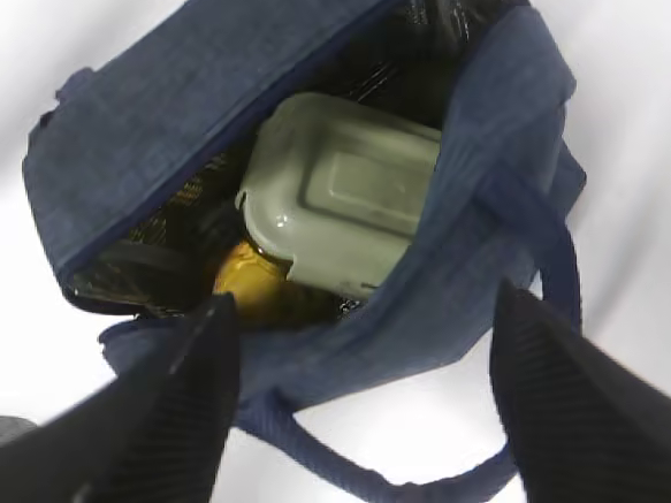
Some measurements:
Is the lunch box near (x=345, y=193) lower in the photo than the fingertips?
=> No.
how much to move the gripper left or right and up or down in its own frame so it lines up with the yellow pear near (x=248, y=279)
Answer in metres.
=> Move the gripper 0.052 metres left and 0.065 metres down.
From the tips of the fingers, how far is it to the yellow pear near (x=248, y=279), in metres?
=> Distance is 0.150 metres.
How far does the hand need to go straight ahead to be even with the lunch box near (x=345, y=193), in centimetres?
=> Close to 15.0 centimetres.
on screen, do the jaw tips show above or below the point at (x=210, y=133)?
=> In the 2D image, the jaw tips are below the point at (x=210, y=133).
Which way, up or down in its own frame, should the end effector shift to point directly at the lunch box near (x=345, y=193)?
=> To aim directly at the lunch box near (x=345, y=193), the end effector must shift, in its own frame, down.
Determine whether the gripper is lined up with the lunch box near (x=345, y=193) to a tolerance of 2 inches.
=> Yes.
